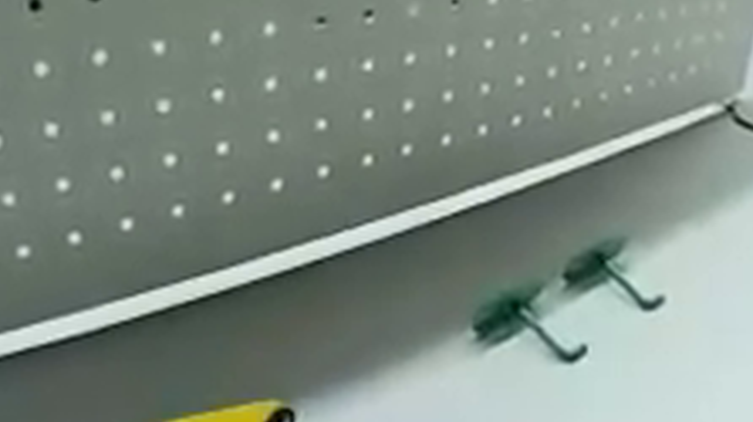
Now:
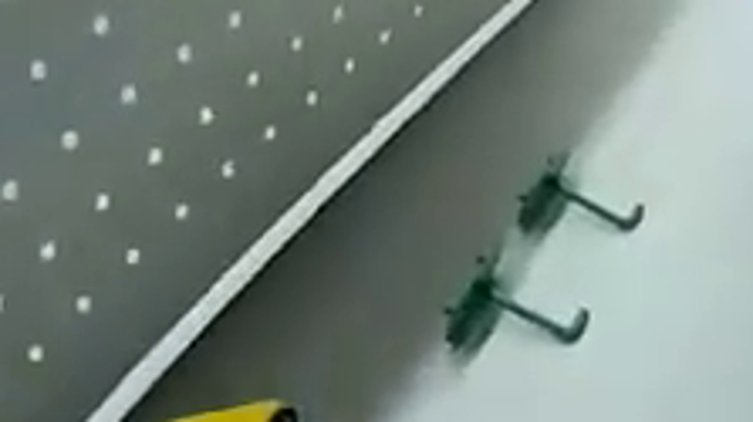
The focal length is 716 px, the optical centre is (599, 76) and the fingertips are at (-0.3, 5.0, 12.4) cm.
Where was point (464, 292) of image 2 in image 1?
[498, 301]
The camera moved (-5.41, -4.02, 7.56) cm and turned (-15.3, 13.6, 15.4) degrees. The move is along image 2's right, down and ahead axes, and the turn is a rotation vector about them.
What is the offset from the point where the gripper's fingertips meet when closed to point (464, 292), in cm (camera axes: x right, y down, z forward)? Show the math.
Same point in image 1: (498, 301)
Lens distortion: small
Without the rotation = (498, 301) rotated by (15.3, -13.6, -15.4) degrees = (366, 152)
Shift in y = 152 - 292 = -140 px
Pixels from centre = 152 - 76 = 76 px
Depth = (focal length * move down - pixels from centre * move ahead) / shift = (716 * (-4.02) - 76 * 7.56) / (-140) = (-2878.32 - 574.56) / (-140) = -3452.88 / (-140) = 24.7 cm
Right of the camera: about -4.8 cm
Down from the camera: about 7.8 cm
Offset = (right, down, depth) - fingertips = (-4.8, 7.8, 24.7) - (-0.3, 5.0, 12.4) = (-4.5, 2.8, 12.3) cm
Between the fingers? no
